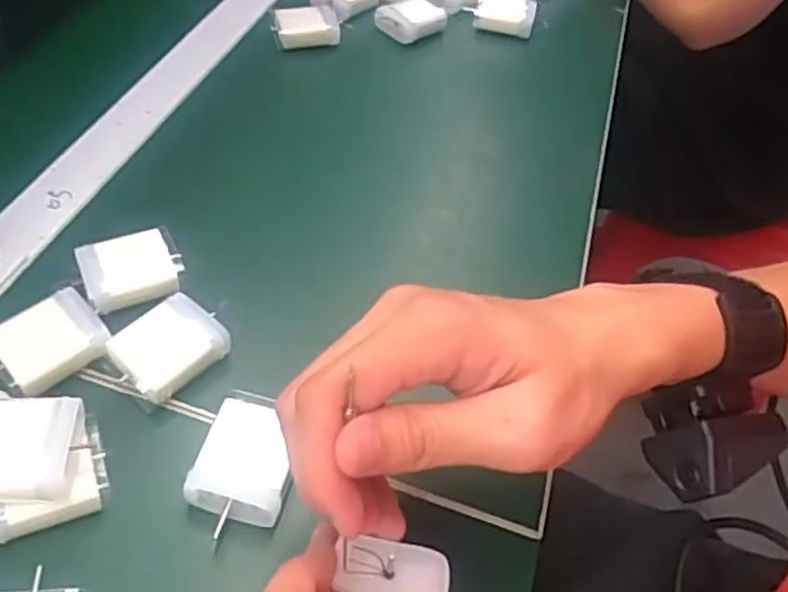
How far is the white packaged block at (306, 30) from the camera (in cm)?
57.7
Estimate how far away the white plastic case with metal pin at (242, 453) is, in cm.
32.5
